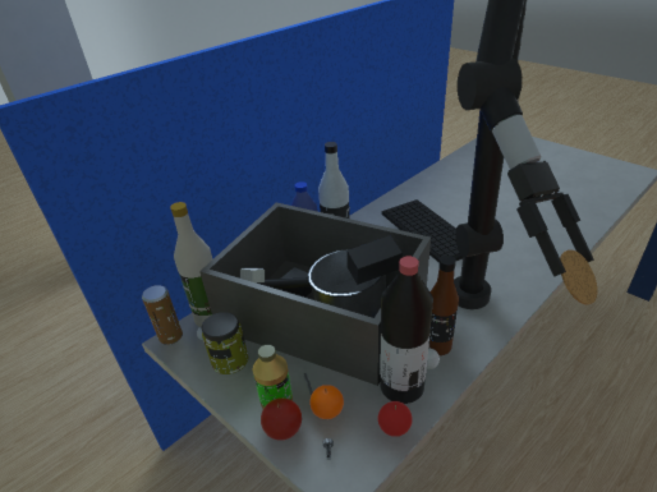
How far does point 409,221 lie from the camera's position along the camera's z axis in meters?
1.421

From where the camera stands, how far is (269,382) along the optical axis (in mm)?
875

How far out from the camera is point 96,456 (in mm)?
1647

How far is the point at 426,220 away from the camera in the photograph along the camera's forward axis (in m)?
1.421

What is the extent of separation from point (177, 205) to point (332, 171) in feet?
1.283

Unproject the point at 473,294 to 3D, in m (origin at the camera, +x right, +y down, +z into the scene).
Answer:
(0.336, 0.112, 1.122)

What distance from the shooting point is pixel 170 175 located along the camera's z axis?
1297mm

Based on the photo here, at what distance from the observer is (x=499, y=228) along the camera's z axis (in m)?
1.040

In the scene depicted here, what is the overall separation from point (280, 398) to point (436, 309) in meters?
0.343

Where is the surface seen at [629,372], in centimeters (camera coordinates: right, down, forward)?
(113.4, 47.5, 178.3)

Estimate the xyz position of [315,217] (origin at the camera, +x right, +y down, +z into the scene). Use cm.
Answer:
(-3.0, -6.6, 119.5)

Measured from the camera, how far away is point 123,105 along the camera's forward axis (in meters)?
1.150

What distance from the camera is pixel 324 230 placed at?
1204 mm

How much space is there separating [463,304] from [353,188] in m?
0.851

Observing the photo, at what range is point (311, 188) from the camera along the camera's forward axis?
170.1 cm

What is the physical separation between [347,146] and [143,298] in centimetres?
96.5

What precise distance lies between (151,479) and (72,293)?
116.4 cm
